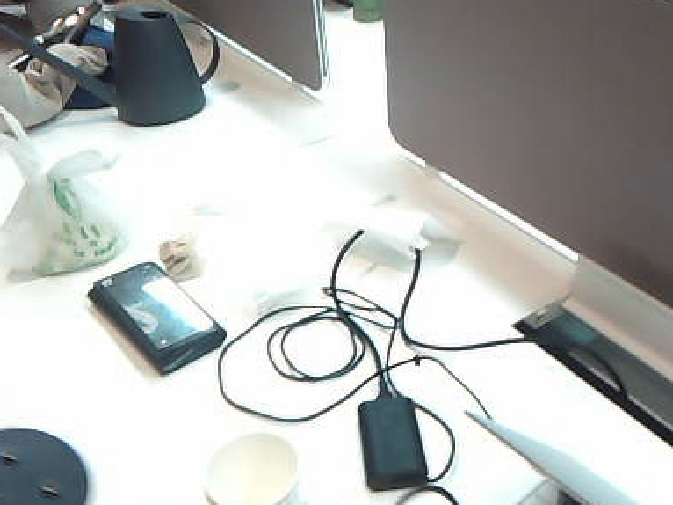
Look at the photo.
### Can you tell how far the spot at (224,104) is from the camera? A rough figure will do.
Approximately 139 centimeters.

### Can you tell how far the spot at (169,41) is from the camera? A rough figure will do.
Approximately 130 centimeters.

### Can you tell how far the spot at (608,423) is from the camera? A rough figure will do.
Approximately 74 centimeters.

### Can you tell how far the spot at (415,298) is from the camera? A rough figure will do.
Approximately 91 centimeters.

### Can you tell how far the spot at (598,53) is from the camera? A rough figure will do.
Approximately 78 centimeters.

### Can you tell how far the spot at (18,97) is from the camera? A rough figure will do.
Approximately 132 centimeters.

